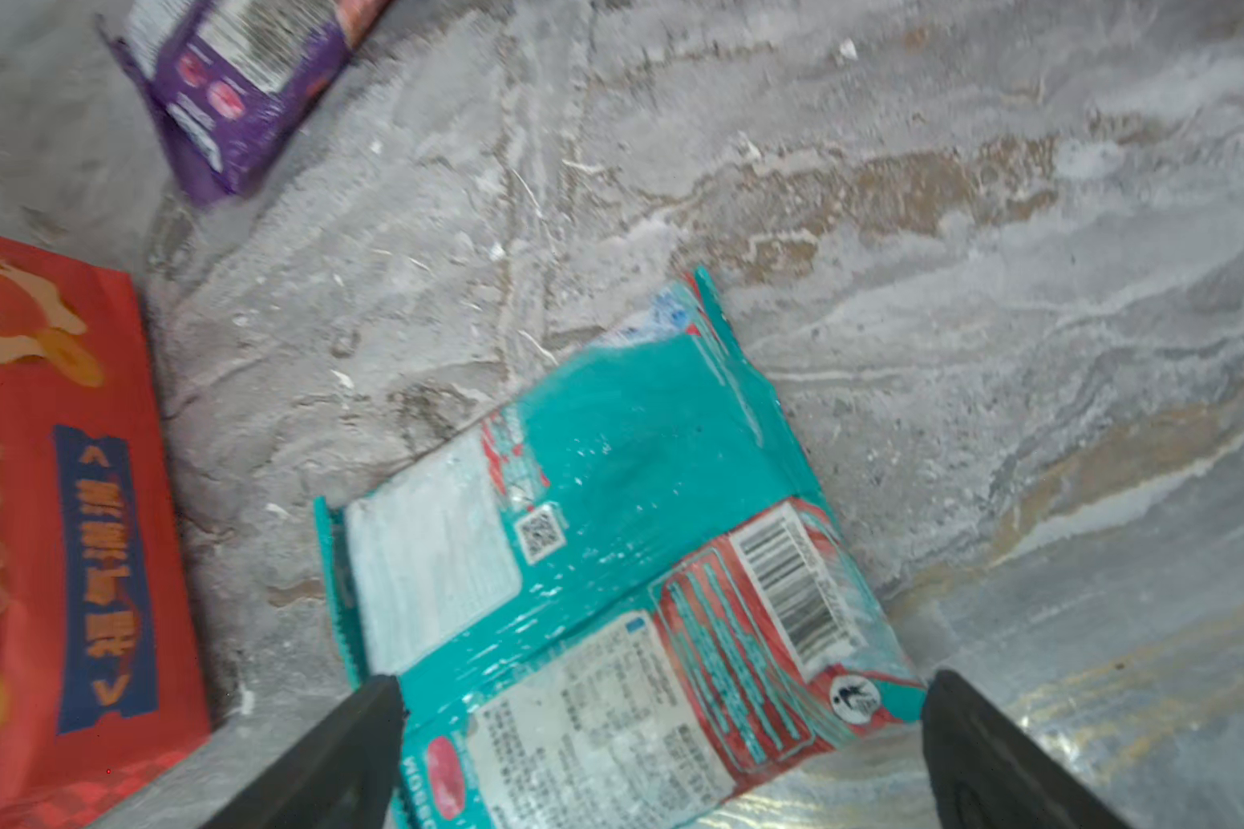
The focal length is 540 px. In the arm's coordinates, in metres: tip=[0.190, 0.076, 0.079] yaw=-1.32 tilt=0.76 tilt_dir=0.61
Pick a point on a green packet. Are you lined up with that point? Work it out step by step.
Green packet: pixel (598, 580)
Where the gripper would land if it went straight down: (709, 652)
Gap right in the image: about -0.030 m
Gap up in the image: about 0.016 m
Image right, in the arm's axes = (cos(yaw), sin(yaw)) = (cos(-1.32), sin(-1.32)) = (0.248, -0.969)
Image up, in the arm's axes = (-sin(yaw), cos(yaw)) = (0.969, 0.248)
Move = gap right * image right + gap up * image up = -0.030 * (0.248, -0.969) + 0.016 * (0.969, 0.248) = (0.008, 0.033) m
Goal = tip + move = (0.190, 0.076) + (0.008, 0.033) = (0.198, 0.109) m
Distance to move = sqrt(0.008^2 + 0.033^2) = 0.034 m
Lined up (within 0.02 m)? 0.034 >= 0.02, so no
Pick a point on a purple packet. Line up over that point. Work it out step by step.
Purple packet: pixel (257, 6)
Where the gripper would land if it went straight down: (709, 652)
Gap right in the image: about -0.197 m
Gap up in the image: about 0.242 m
Image right, in the arm's axes = (cos(yaw), sin(yaw)) = (cos(-1.32), sin(-1.32)) = (0.248, -0.969)
Image up, in the arm's axes = (-sin(yaw), cos(yaw)) = (0.969, 0.248)
Move = gap right * image right + gap up * image up = -0.197 * (0.248, -0.969) + 0.242 * (0.969, 0.248) = (0.186, 0.251) m
Goal = tip + move = (0.190, 0.076) + (0.186, 0.251) = (0.376, 0.327) m
Distance to move = sqrt(0.186^2 + 0.251^2) = 0.312 m
Lined up to begin with (within 0.02 m)? 0.312 >= 0.02, so no
